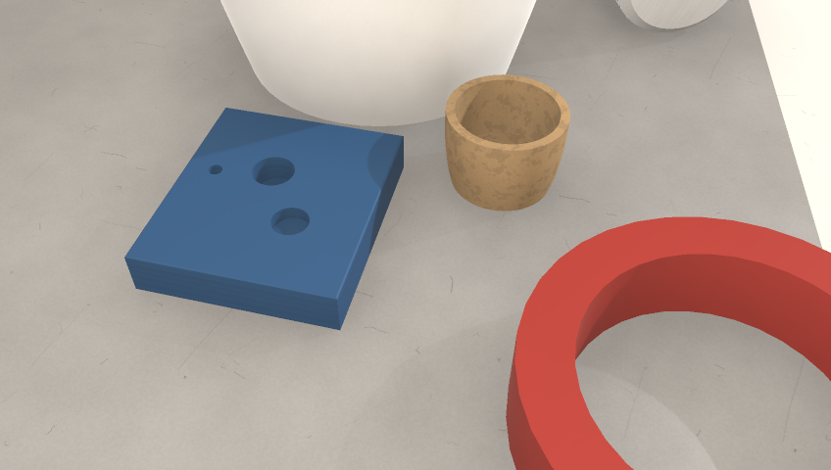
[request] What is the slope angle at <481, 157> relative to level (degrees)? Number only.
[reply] 89
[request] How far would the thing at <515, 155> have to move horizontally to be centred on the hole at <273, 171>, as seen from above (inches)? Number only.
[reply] 2.9
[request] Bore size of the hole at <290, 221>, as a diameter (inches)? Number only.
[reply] 0.4
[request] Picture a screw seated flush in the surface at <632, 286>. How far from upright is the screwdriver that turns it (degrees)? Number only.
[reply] 90
